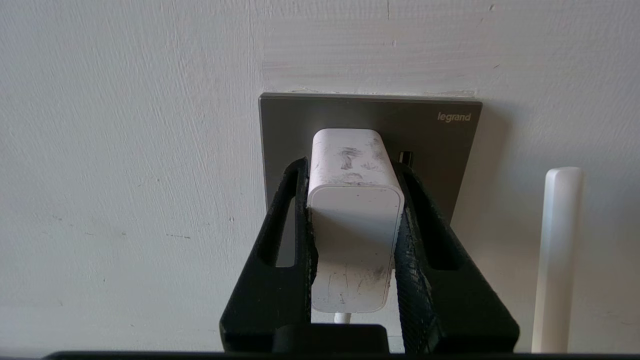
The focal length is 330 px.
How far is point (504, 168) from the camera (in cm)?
14.9
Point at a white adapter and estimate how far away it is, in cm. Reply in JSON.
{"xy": [354, 200], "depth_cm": 9.6}
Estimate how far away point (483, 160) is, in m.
0.147
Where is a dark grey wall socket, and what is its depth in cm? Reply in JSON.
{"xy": [430, 132], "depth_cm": 13.4}
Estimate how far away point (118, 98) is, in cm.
13.4
